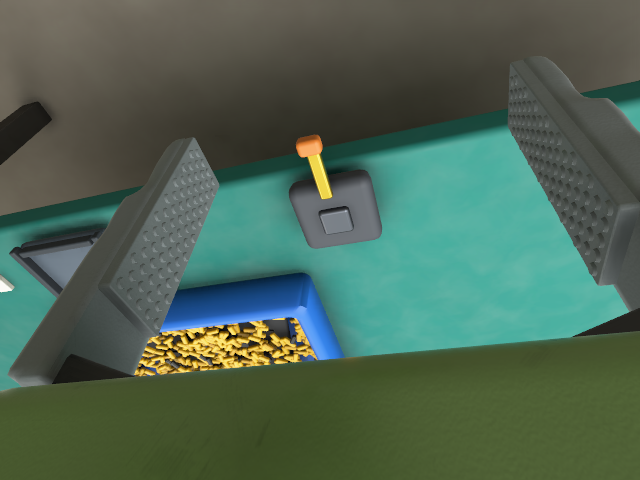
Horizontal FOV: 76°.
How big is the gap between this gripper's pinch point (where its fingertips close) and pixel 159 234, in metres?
0.070

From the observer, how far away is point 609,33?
95.2 centimetres

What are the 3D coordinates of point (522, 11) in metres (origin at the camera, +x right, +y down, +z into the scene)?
(0.460, -0.519, 0.932)

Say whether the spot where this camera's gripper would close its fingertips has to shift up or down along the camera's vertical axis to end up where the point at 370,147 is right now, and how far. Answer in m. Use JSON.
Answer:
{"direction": "up", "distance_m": 0.053}

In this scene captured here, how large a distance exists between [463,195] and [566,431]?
1.315 feet

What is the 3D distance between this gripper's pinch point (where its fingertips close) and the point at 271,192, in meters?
0.292

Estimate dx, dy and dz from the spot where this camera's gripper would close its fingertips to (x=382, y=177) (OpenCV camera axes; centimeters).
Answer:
(5.3, -2.5, 26.4)

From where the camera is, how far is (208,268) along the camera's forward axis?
51.4 cm

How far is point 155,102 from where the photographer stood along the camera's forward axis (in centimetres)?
113.8

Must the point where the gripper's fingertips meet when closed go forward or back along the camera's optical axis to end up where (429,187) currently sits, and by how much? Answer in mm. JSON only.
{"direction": "forward", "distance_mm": 269}

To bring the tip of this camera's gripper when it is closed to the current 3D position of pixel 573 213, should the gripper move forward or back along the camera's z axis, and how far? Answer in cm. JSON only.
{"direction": "back", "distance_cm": 5.0}

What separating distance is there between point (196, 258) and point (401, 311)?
27.5 centimetres

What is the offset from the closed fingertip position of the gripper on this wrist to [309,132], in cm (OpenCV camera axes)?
(-3.9, -27.0, 103.1)

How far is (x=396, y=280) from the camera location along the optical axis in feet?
1.666

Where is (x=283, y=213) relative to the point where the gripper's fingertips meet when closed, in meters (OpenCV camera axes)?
(-0.048, 0.008, 0.304)

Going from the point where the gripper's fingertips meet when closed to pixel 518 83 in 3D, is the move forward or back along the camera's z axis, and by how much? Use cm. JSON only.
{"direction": "back", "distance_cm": 2.4}

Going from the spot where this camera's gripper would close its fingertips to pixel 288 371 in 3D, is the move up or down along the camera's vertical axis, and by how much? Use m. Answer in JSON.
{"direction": "down", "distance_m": 0.054}

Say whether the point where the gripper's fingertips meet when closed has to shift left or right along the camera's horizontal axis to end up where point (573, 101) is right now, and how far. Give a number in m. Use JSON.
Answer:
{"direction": "right", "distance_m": 0.051}

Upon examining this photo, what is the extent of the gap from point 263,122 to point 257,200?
78.6cm

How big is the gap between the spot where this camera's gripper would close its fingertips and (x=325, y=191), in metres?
0.220
